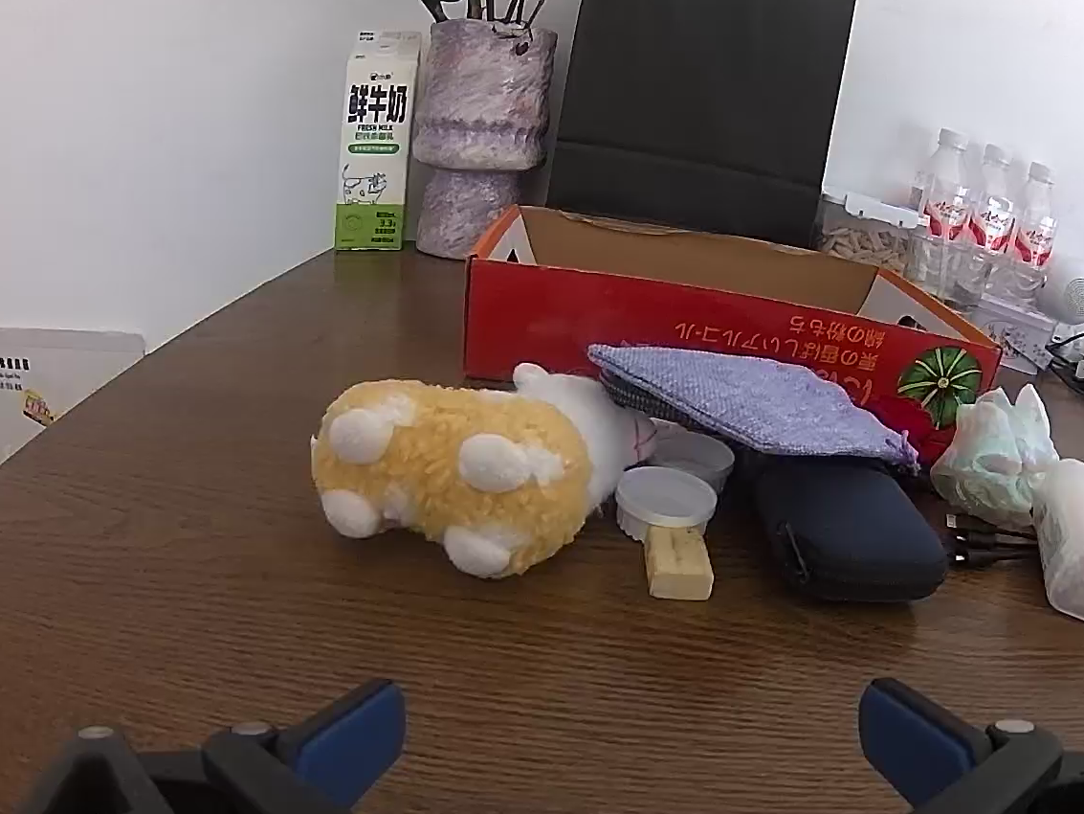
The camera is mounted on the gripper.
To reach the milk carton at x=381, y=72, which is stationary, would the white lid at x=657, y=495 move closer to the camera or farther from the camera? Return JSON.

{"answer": "farther"}

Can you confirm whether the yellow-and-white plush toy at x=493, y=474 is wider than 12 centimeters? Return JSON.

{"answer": false}

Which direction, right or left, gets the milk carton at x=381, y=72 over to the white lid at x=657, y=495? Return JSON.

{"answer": "right"}

